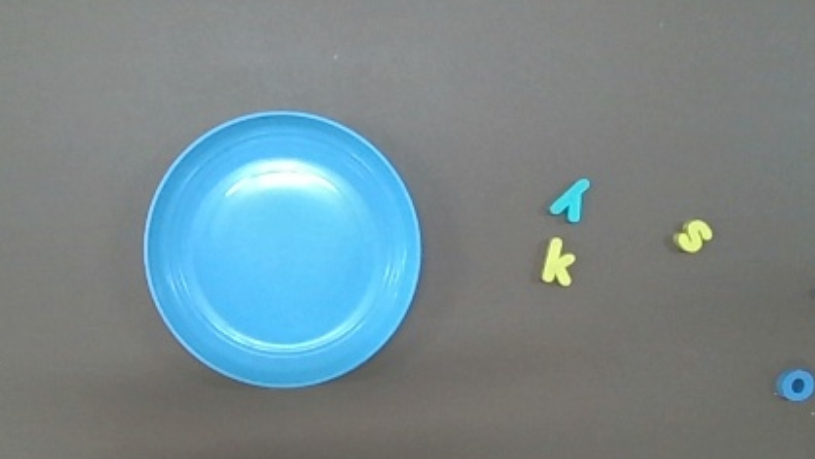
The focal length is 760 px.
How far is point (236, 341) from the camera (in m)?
0.559
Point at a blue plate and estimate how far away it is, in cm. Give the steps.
Pixel: (284, 228)
Edges: (144, 248), (419, 248)
Size in pixels = 419 - 144 = 275 px
Physical size ~ 19.6 cm
Distance from the camera = focal length * physical size / size in pixels = 760 * 19.6 / 275 = 54.2 cm
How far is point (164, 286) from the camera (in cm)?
54.4
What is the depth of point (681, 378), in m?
0.576
